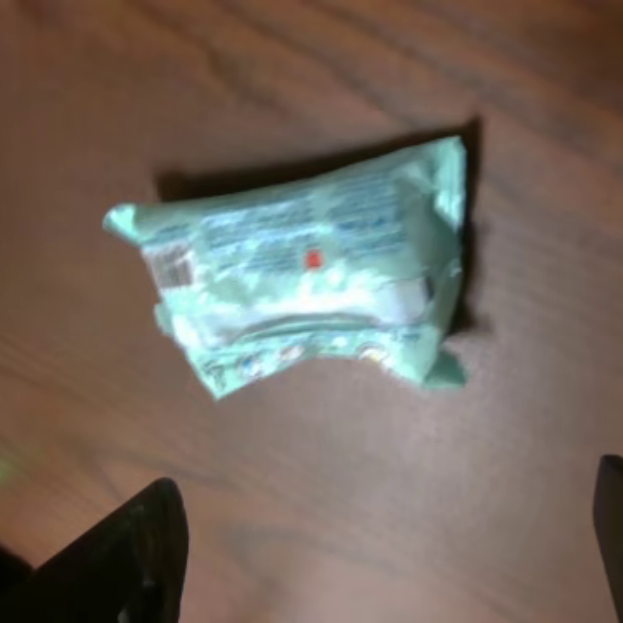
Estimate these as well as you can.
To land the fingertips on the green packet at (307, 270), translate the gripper 2.0 centimetres to the left, 1.2 centimetres up and 8.6 centimetres forward.
